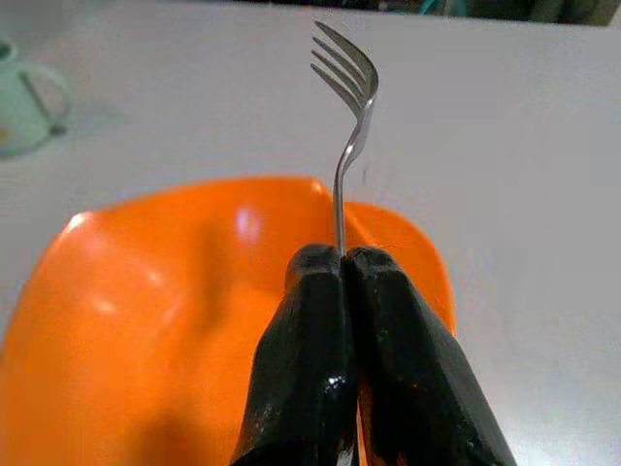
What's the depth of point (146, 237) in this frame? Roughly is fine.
23 centimeters.
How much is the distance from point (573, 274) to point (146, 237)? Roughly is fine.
28 centimeters.
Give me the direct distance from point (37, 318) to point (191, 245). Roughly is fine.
8 centimeters.
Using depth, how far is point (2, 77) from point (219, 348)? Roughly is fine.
29 centimeters.
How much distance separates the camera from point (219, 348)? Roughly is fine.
22 centimeters.
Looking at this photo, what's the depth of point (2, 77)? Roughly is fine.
32 centimeters.
